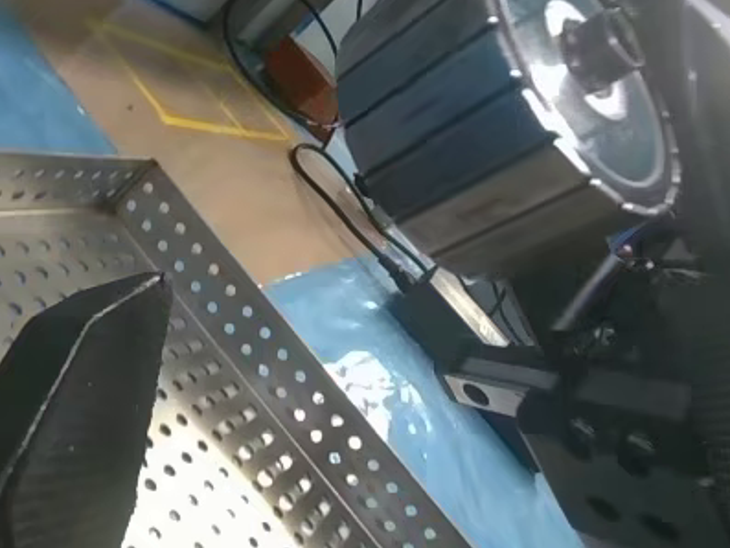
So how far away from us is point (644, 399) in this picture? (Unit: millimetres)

Approx. 121 mm.

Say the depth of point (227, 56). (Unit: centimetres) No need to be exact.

Approx. 90 cm.

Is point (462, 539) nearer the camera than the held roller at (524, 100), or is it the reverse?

The held roller at (524, 100).

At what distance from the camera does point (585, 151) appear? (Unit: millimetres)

Approx. 85 mm.

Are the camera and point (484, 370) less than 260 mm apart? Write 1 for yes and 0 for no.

1

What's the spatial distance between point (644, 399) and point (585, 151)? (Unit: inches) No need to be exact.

Approx. 2 in.

